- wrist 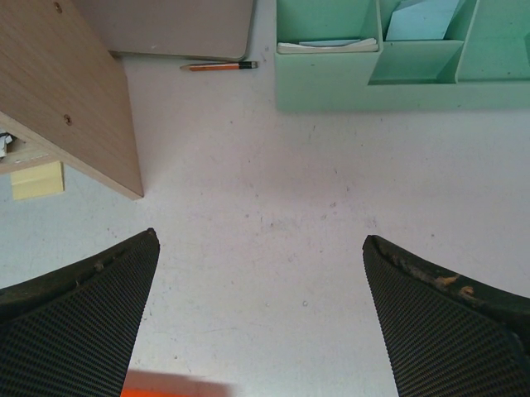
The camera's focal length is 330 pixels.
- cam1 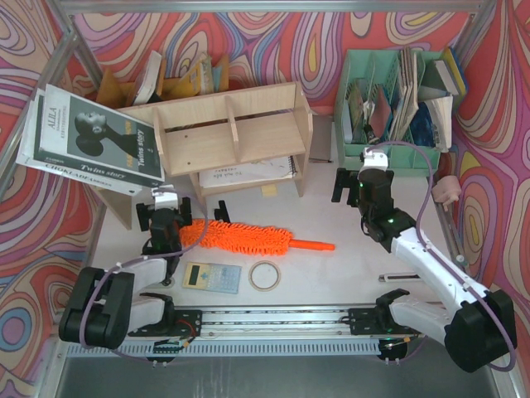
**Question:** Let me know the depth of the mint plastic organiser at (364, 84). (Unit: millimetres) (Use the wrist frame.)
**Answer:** Approximately 290mm.

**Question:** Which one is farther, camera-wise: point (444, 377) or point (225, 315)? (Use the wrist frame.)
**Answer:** Point (225, 315), by depth.

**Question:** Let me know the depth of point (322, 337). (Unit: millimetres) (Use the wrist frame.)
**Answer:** About 290mm from the camera.

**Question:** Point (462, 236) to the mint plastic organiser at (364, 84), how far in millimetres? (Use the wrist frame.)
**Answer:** About 169mm.

